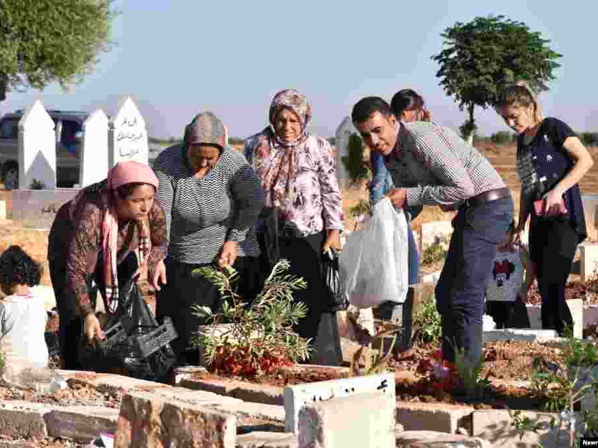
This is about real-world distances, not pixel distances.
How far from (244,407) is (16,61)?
116 feet

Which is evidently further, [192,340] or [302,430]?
[192,340]

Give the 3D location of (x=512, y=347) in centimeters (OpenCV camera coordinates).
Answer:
(120, 70, 1043)

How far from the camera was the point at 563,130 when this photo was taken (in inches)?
411

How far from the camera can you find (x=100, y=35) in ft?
146

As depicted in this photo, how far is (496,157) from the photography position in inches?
2747

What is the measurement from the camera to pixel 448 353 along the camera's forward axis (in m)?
8.64

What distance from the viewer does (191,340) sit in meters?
9.60

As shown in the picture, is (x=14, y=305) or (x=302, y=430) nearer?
(x=302, y=430)

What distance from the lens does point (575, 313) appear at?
486 inches

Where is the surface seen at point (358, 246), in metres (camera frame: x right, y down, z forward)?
(0.33, 0.13, 10.20)

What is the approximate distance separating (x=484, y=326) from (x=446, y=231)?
9.08 m

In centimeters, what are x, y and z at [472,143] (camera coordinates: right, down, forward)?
(647, -298, 6912)

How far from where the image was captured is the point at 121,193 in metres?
9.13

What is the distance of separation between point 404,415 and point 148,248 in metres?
2.49

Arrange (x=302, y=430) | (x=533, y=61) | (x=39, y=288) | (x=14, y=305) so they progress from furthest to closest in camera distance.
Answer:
(x=533, y=61) > (x=39, y=288) > (x=14, y=305) > (x=302, y=430)

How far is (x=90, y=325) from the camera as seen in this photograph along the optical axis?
895cm

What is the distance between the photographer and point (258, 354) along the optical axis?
8824 millimetres

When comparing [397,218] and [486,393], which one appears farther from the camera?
[397,218]

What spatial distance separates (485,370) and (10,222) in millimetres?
14508

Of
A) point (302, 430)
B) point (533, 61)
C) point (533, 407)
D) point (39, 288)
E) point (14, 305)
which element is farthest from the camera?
point (533, 61)

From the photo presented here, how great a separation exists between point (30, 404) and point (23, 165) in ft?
57.4

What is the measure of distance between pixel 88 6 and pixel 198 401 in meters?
36.4
